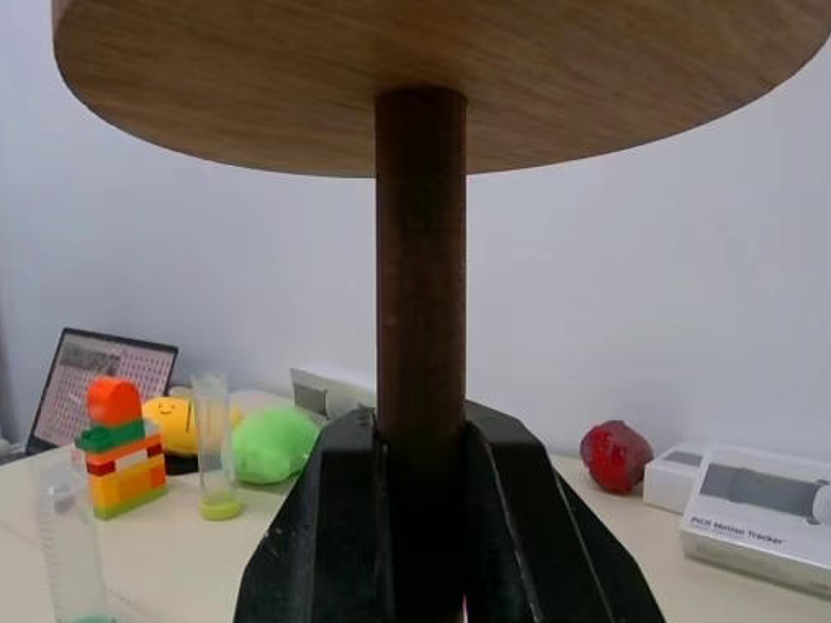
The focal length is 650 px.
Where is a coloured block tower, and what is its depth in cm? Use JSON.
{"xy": [120, 442], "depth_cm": 55.4}
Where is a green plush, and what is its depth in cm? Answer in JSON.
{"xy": [274, 442], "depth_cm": 58.8}
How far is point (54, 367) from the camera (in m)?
1.118
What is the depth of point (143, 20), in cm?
6.5
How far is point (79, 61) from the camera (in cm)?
7.5
